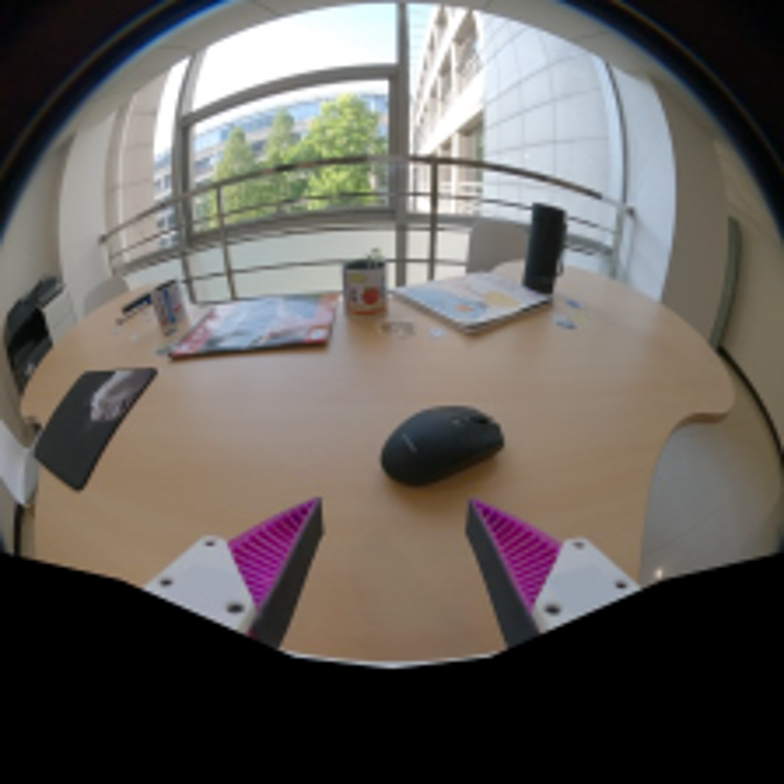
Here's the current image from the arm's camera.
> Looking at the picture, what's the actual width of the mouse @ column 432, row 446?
58mm
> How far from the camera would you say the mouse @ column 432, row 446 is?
232mm
